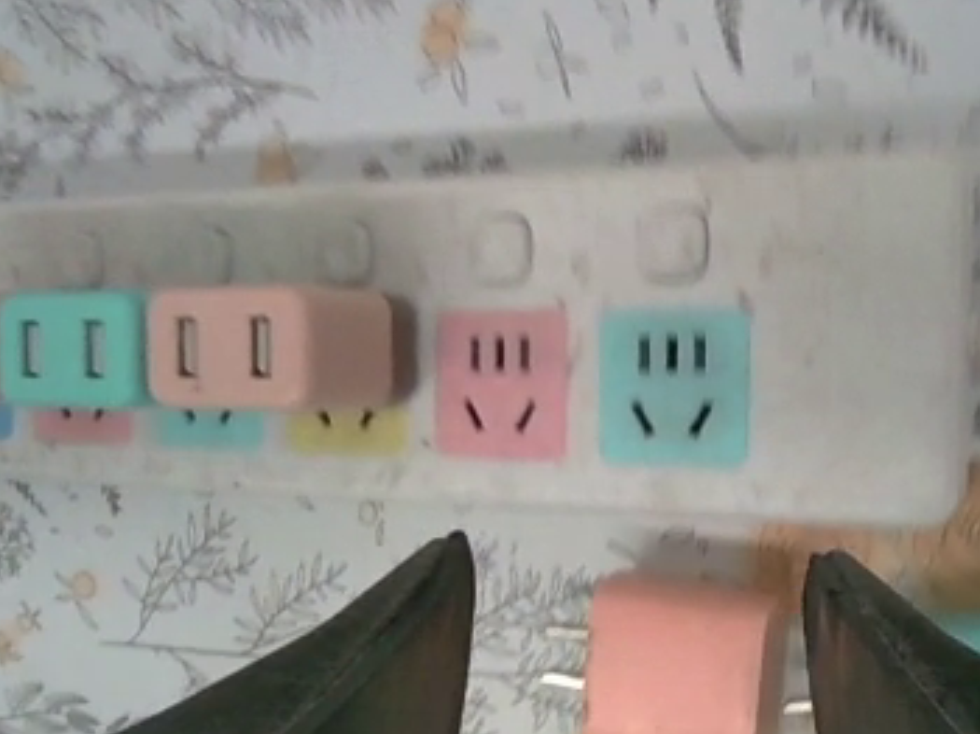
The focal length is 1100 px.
Query: Is the loose pink plug at <687, 676> still farther away than 7cm along the line the tool tip is pointing?
Result: No
Query: What side-to-side motion aligns the claw with the loose pink plug at <687, 676> (cm)?
Result: 1.0 to the right
